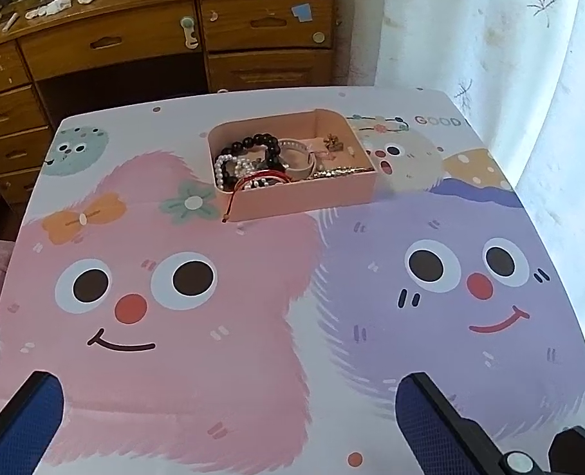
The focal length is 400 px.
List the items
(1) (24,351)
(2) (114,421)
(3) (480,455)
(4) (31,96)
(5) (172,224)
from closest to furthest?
1. (3) (480,455)
2. (2) (114,421)
3. (1) (24,351)
4. (5) (172,224)
5. (4) (31,96)

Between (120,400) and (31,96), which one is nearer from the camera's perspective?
(120,400)

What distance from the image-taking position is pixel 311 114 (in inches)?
19.70

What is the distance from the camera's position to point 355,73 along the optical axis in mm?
869

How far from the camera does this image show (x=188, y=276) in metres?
0.390

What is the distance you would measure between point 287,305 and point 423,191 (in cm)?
23.5

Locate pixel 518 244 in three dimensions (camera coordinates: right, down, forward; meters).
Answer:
(0.284, 0.004, 0.438)

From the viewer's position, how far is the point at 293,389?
0.324 metres

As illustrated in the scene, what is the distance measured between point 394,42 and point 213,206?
46.0cm

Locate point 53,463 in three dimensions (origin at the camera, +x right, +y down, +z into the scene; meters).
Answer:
(-0.204, 0.199, 0.260)

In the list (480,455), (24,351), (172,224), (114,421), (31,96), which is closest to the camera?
(480,455)

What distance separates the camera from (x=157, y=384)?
1.043ft

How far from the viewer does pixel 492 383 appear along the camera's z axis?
0.331 meters

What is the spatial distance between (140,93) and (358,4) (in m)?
0.665

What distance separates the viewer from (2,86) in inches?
33.44

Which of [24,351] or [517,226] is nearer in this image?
[24,351]

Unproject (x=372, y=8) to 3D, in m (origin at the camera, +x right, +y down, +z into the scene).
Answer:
(0.178, -0.456, 0.692)

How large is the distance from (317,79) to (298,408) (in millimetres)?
931

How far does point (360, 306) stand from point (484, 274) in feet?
0.511

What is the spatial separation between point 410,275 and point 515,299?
13.1 cm

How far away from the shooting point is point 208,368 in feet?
1.086

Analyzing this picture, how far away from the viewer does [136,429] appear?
29.0cm

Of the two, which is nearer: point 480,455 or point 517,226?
point 480,455
